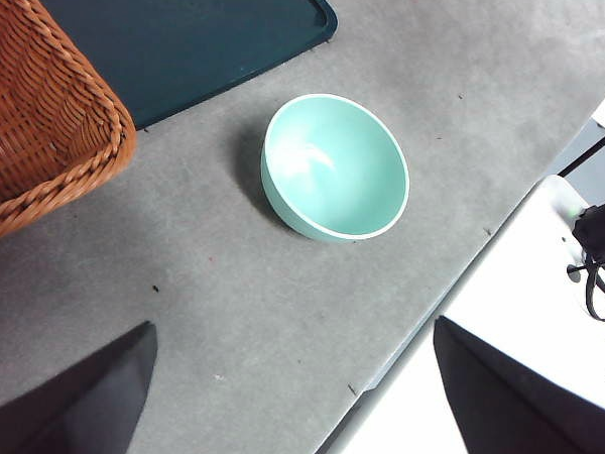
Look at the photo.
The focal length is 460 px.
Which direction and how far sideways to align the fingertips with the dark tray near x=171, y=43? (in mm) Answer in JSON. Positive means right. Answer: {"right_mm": -105}
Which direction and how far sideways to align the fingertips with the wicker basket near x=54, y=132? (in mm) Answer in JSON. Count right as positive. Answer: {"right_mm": -159}
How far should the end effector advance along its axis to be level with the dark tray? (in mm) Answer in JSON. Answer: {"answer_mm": 303}
